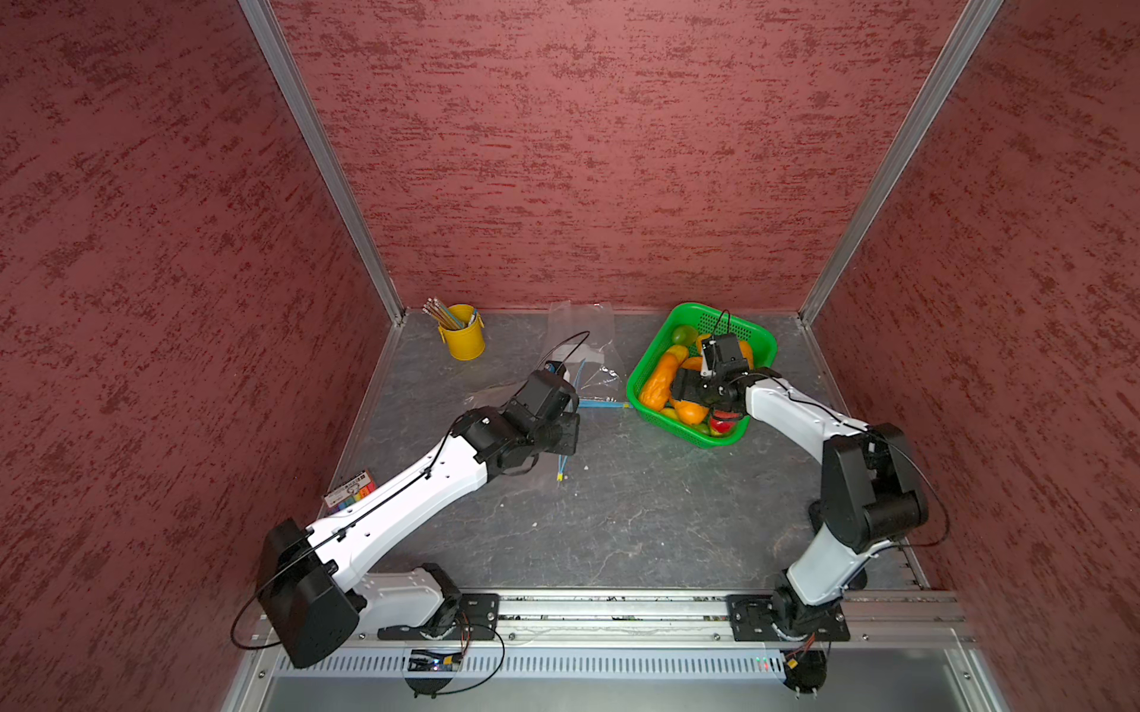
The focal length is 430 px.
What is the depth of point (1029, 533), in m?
0.649
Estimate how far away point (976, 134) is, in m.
0.737
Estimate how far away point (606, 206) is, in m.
0.997
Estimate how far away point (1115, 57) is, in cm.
54.7
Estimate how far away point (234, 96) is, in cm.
69.1
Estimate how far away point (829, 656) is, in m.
0.720
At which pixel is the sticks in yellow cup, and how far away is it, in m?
(432, 306), 0.998 m
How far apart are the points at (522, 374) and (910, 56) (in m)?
1.003
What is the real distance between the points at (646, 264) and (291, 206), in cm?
78.5
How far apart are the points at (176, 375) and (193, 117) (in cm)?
36.8
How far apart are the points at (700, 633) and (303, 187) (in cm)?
112.2
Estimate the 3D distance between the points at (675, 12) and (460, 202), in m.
0.564
